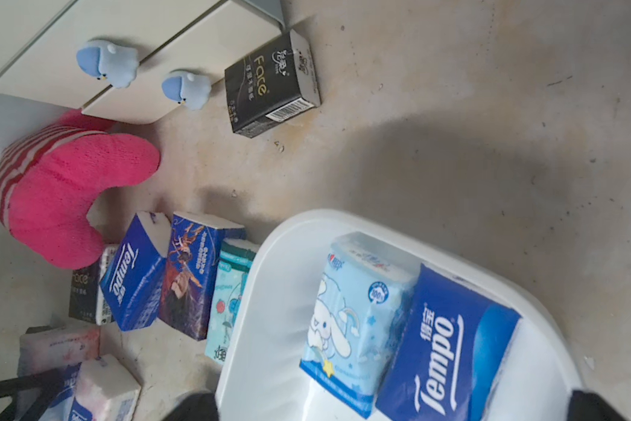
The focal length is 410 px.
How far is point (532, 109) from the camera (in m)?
0.212
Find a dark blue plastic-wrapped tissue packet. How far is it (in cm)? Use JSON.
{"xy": [460, 328], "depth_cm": 18.4}
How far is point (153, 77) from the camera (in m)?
0.294
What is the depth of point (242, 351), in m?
0.211
